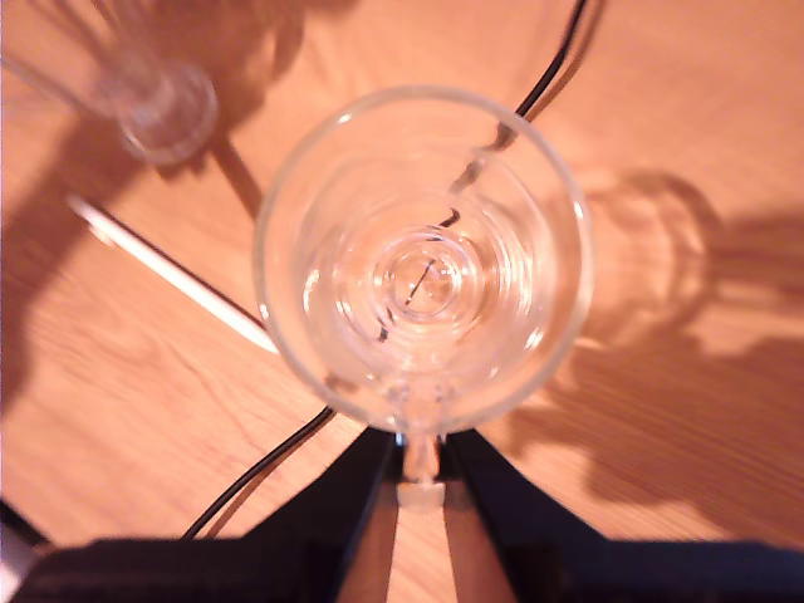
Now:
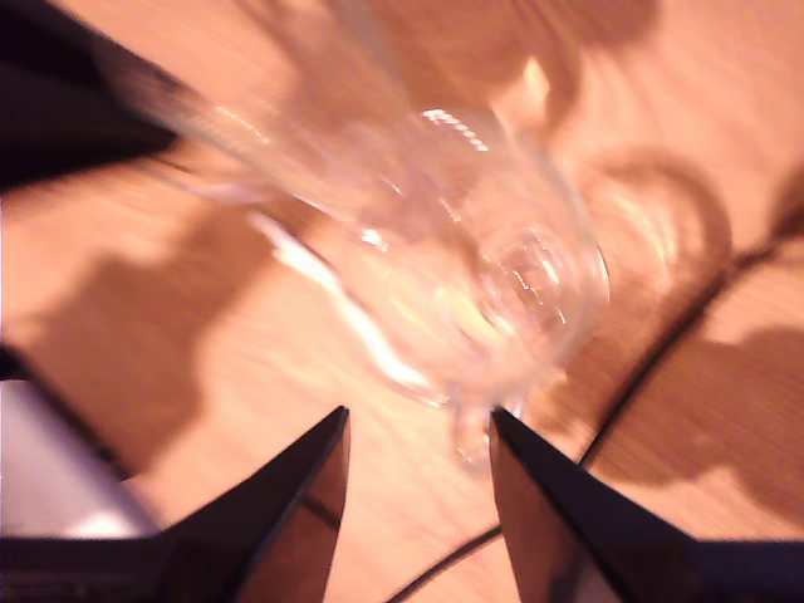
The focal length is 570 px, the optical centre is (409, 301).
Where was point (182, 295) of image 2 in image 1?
[3, 281]
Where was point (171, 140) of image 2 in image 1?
moved
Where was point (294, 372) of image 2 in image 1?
[107, 335]
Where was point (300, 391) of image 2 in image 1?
[114, 352]
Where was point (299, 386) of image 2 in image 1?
[113, 347]
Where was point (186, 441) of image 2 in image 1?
[11, 419]
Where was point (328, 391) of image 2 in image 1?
[142, 349]
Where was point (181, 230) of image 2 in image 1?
[0, 221]
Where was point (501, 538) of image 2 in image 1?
[295, 450]
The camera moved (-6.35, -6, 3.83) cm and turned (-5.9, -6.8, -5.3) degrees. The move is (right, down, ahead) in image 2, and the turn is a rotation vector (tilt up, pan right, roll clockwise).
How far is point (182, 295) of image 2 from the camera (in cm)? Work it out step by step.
Same point in image 1: (3, 281)
Lens distortion: small
Without the rotation = (3, 281) rotated by (5.9, 6.8, 5.3) degrees = (99, 193)
Shift in y = 193 - 295 = -102 px
Pixels from centre = 193 - 301 = -108 px
Depth = (focal length * move down - pixels from centre * move ahead) / shift = (570 * (-6) - (-108) * 3.83) / (-102) = (-3420 - (-413.64)) / (-102) = -3006.36 / (-102) = 29.5 cm
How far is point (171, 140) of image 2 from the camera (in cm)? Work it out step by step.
Same point in image 1: it moved, so can't triangulate
Depth by eye: about 15.5 cm
